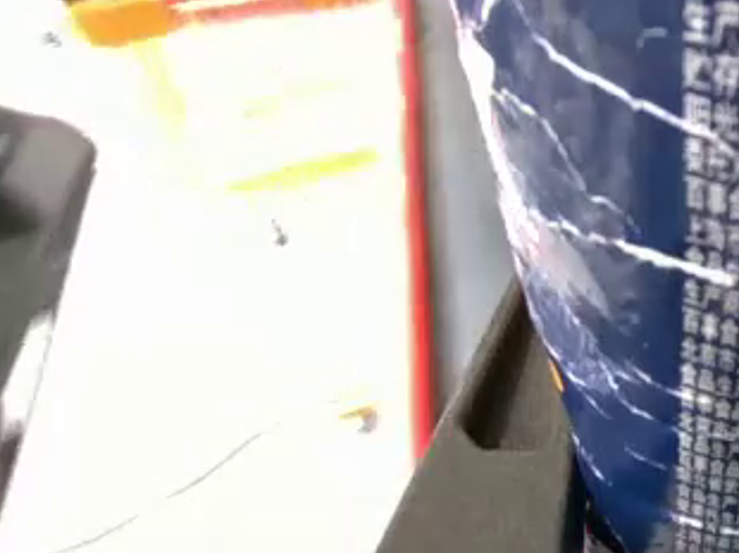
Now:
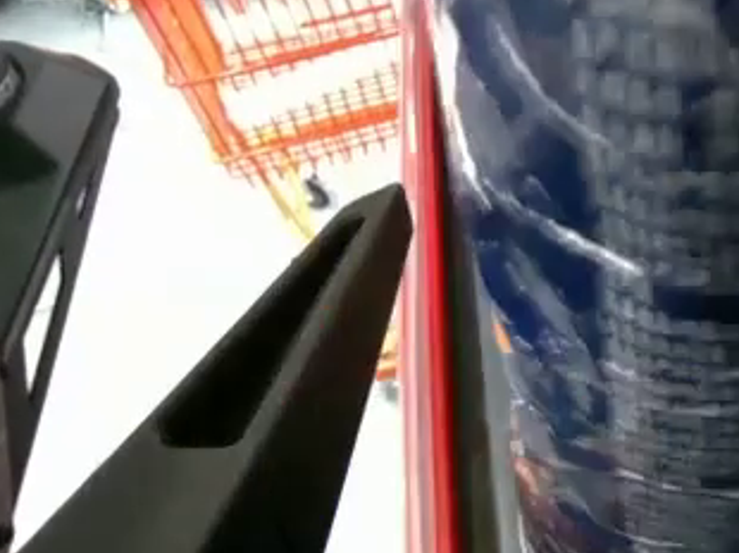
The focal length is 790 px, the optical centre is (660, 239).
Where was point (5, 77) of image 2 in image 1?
out of view
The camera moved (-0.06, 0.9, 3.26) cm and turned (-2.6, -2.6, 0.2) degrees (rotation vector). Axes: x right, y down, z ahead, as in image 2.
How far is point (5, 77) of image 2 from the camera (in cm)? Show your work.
In image 1: out of view, so can't triangulate
Depth ≈ 40.7 cm
